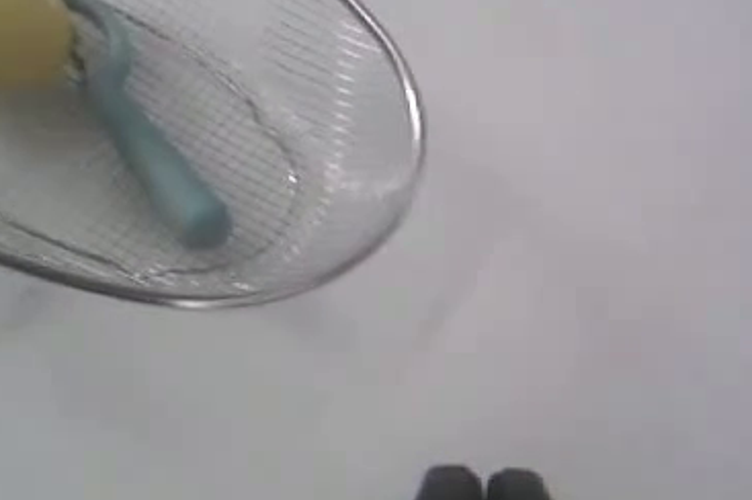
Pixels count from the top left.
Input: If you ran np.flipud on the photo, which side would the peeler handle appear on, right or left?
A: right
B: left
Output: B
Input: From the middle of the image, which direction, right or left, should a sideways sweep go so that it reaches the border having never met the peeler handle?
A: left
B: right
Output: B
